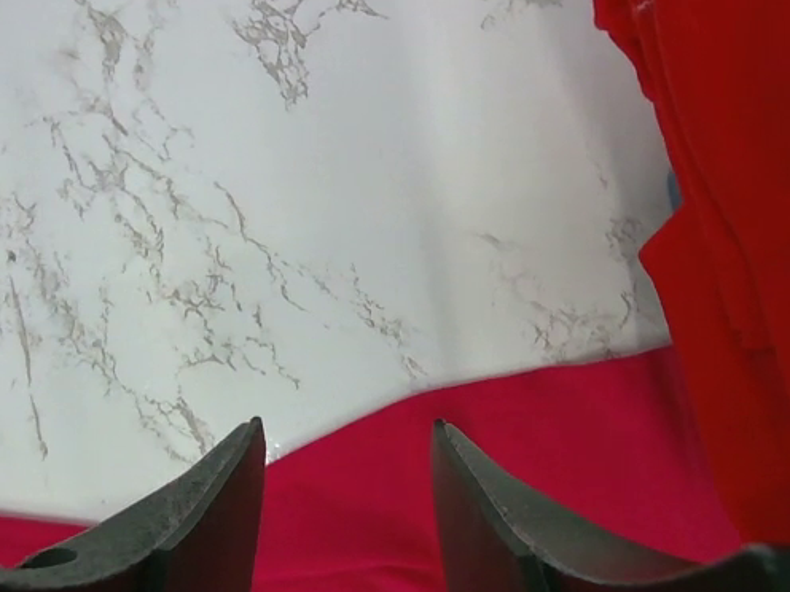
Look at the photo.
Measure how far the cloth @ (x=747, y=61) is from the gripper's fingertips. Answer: 14.2 centimetres, roughly.
